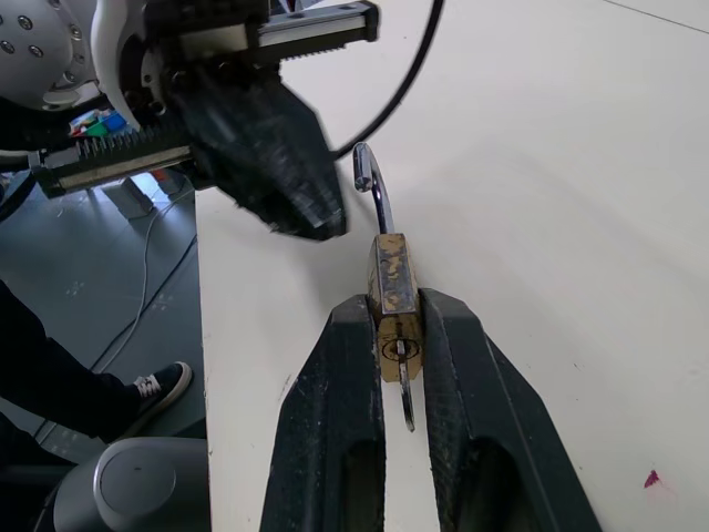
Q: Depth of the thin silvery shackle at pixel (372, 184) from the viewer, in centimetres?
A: 11.4 cm.
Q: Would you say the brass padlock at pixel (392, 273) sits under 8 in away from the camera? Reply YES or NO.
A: YES.
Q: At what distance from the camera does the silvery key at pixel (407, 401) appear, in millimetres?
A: 106 mm.
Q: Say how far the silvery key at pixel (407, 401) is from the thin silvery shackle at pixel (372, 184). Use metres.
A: 0.055 m.
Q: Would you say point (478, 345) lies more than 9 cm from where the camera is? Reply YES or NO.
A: NO.
